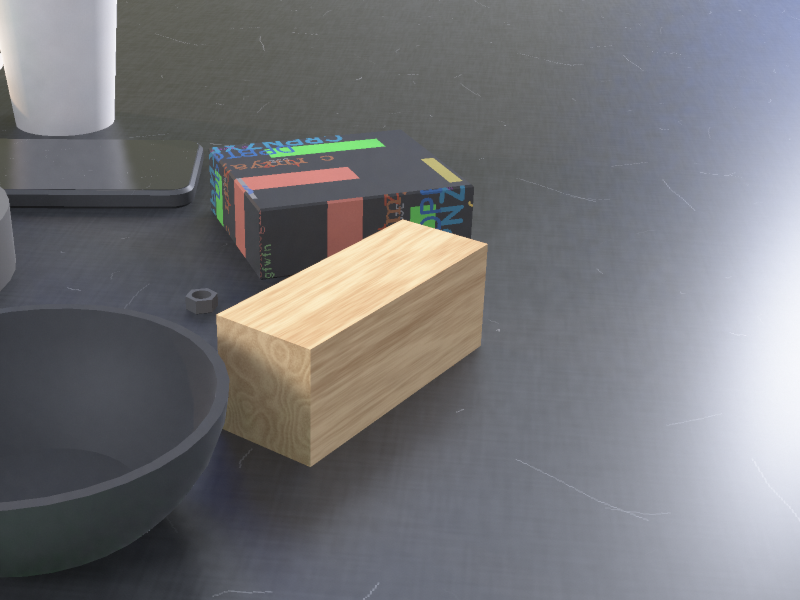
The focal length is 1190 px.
In this image, is the box @ x=330, y=195 over 0.2 m away from the camera? True or false?
Answer: True
What's the distance from my viewpoint to the point at x=242, y=31 in meters? No need to be exact.
Answer: 0.78
For the nut @ x=201, y=301 and the block @ x=350, y=338, whose distance to the camera is larger?
Answer: nut
Estimate the camera's range to the point at x=702, y=269. Measure in meters. No need to be exact.
Answer: 0.46
Which lies at the greater depth: the point at x=382, y=396 or the point at x=240, y=231?
Answer: point at x=240, y=231
